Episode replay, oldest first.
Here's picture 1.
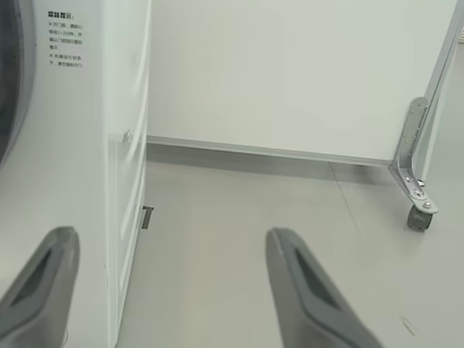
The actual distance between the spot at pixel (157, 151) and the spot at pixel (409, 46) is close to 0.578m.
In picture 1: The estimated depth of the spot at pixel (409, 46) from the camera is 1.027m.
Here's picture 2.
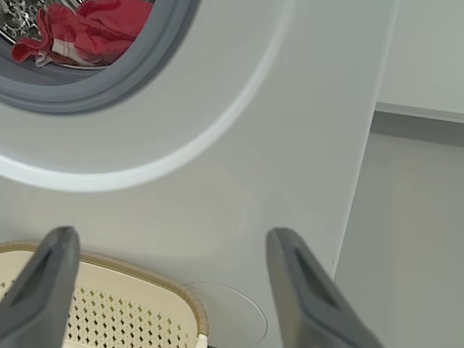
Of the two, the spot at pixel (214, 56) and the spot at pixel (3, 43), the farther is the spot at pixel (3, 43).
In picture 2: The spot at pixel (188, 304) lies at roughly 0.450m from the camera.
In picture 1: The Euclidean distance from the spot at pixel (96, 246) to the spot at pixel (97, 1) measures 0.239m.
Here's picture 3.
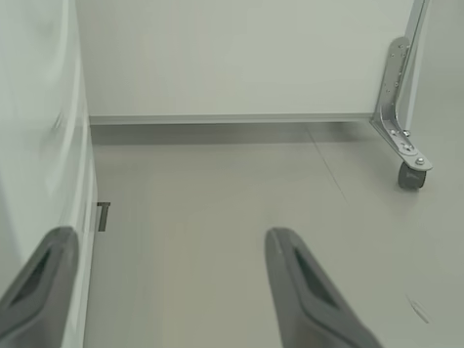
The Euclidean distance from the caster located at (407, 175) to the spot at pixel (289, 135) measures 0.261m.
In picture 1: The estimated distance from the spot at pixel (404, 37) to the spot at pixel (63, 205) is 0.796m.
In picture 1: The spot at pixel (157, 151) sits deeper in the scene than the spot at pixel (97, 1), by 0.817m.
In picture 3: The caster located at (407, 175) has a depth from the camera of 0.930m.
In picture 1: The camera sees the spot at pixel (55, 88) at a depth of 0.406m.
